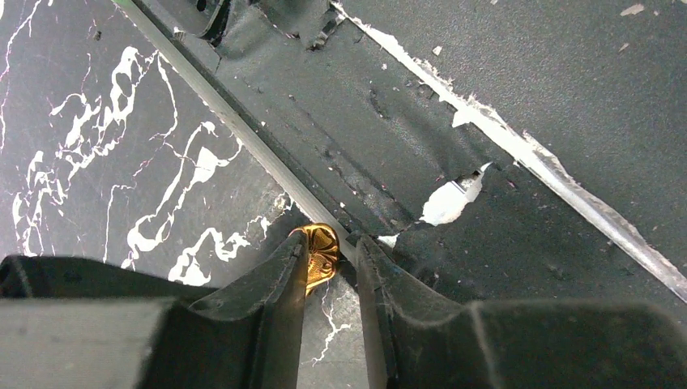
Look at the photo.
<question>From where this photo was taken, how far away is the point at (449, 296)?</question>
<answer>13.5 cm</answer>
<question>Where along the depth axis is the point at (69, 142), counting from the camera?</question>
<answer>23.2 cm</answer>
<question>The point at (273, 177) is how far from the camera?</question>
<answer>16.1 cm</answer>
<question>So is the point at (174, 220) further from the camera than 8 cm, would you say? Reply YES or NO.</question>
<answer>YES</answer>
